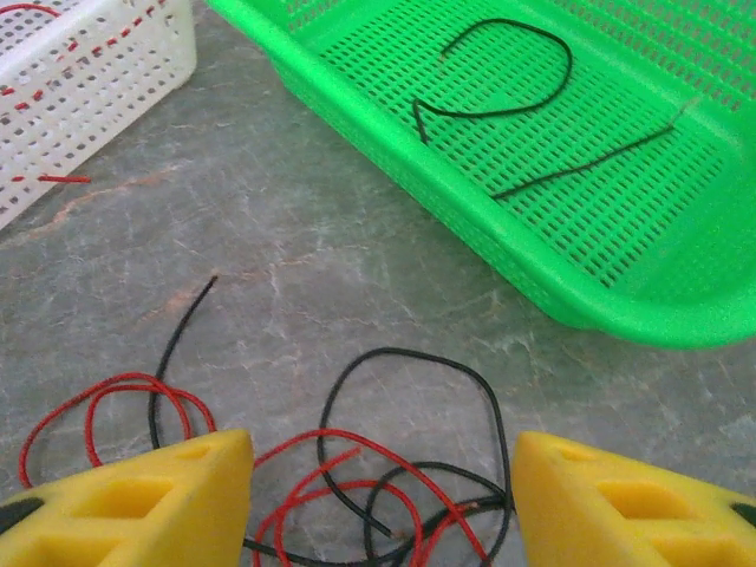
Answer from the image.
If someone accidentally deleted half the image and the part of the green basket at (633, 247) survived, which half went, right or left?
left

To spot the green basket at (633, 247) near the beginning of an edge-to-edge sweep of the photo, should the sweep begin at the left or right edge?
right

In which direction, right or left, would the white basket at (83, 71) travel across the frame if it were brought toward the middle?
right

